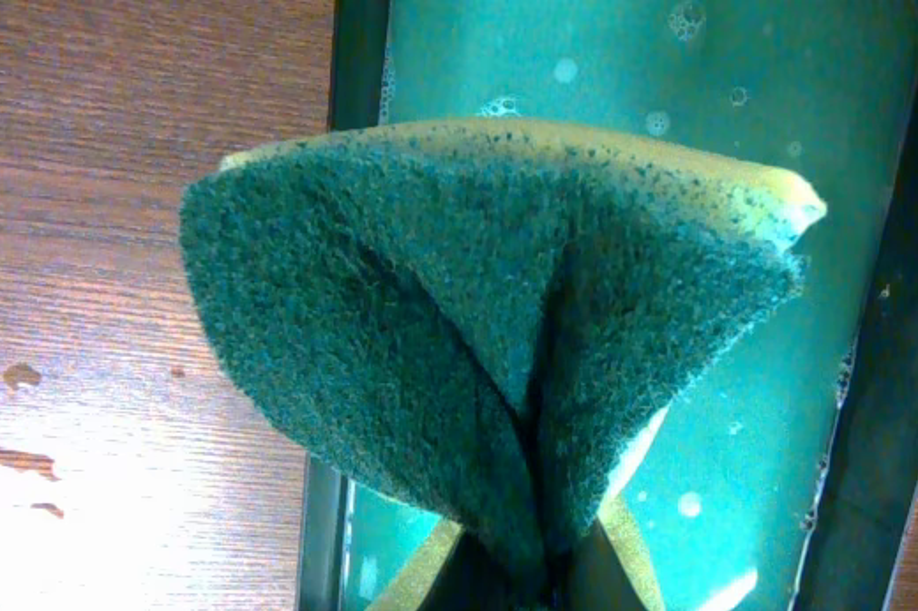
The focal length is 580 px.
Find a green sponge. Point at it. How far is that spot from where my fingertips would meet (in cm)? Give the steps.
Where the fingertips would meet: at (532, 521), depth ≈ 9.5 cm
Green sponge: at (475, 281), depth ≈ 6.8 cm
Ahead = object depth - fingertip depth = 6.8 - 9.5 = -2.7 cm
Right of the fingertips ≈ -0.6 cm
Down from the fingertips ≈ -3.8 cm
Total distance = √(ahead² + right² + down²) = √((-2.7)² + (-0.6)² + (-3.8)²) = 4.7 cm
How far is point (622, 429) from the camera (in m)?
0.07
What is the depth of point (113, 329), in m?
0.18
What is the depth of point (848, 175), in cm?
19.6
